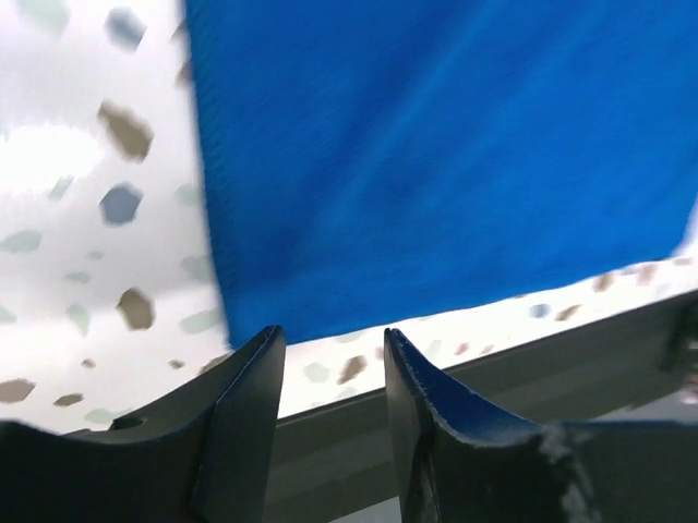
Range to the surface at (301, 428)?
242 mm
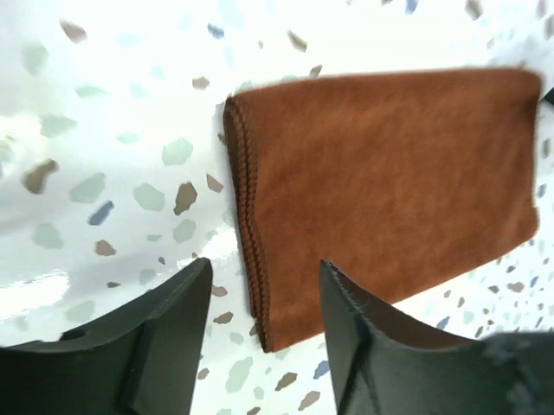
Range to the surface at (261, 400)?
247 mm
